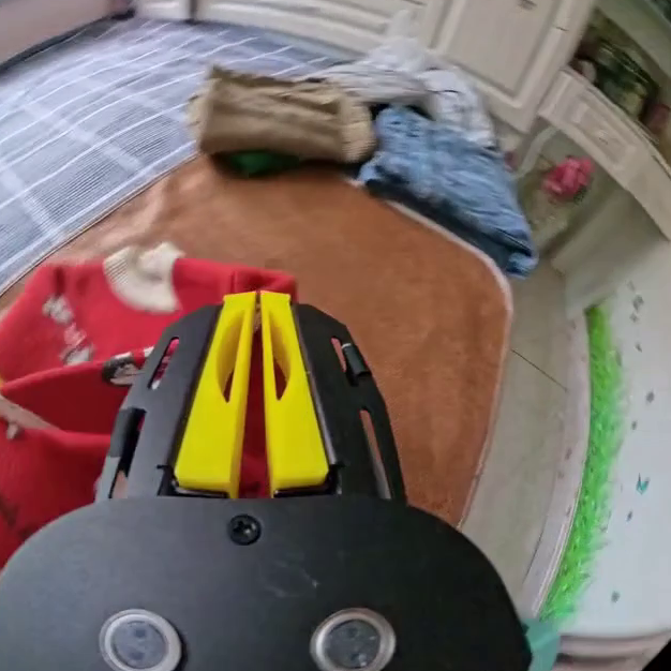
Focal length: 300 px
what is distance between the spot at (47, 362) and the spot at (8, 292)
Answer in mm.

154mm.

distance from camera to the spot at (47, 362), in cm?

21.6cm.

